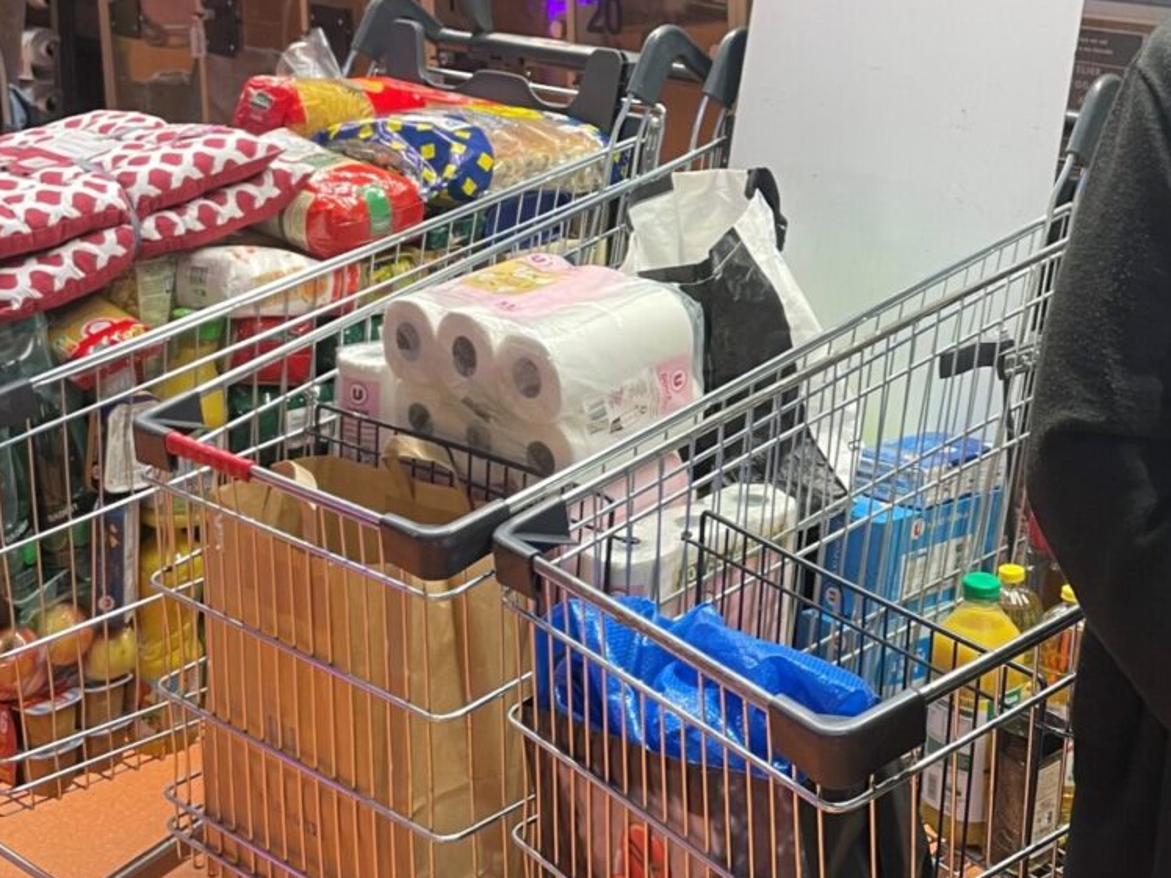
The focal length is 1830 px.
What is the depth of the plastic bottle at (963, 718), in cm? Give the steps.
Edges: (988, 572), (971, 848)
Real size ≈ 28.0 cm
Size in the image = √((988 - 971)² + (848 - 572)²) = 277 px
Distance = focal length × real size / size in the image = 1830 × 28.0 / 277 = 185.0 cm
